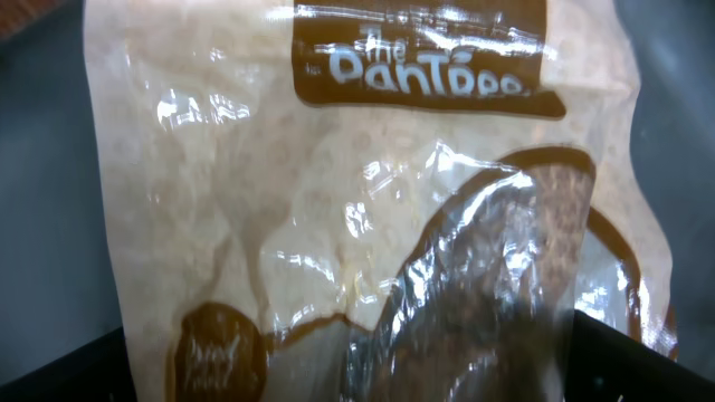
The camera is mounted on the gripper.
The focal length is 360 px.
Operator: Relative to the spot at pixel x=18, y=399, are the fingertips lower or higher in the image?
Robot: Higher.
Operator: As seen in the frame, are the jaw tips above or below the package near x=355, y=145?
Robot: Below.
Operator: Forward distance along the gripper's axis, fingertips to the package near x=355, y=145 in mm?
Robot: 12mm.
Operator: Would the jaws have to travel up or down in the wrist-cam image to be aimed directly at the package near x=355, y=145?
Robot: Up.
